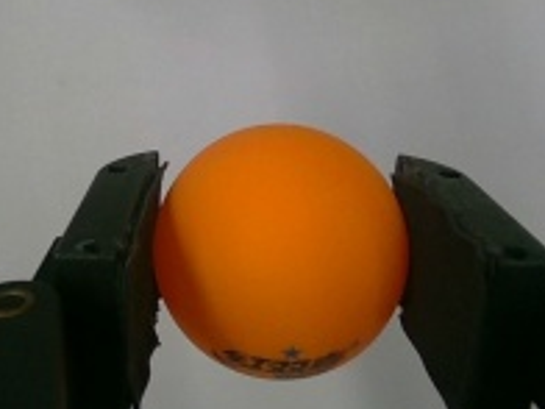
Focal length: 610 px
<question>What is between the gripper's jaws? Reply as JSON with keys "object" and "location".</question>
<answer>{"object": "orange ball", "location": "between the gripper's jaws"}</answer>
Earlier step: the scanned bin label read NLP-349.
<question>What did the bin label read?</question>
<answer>The bin label read NLP-349.</answer>
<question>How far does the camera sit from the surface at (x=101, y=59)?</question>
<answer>25.2 cm</answer>
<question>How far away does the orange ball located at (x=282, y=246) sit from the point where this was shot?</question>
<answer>7.0 cm</answer>
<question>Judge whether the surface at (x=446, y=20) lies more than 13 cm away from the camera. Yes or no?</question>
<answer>yes</answer>
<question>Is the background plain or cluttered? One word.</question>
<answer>Plain</answer>
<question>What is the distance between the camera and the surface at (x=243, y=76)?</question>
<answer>25.6 cm</answer>
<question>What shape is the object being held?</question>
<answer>It is round, like a sphere.</answer>
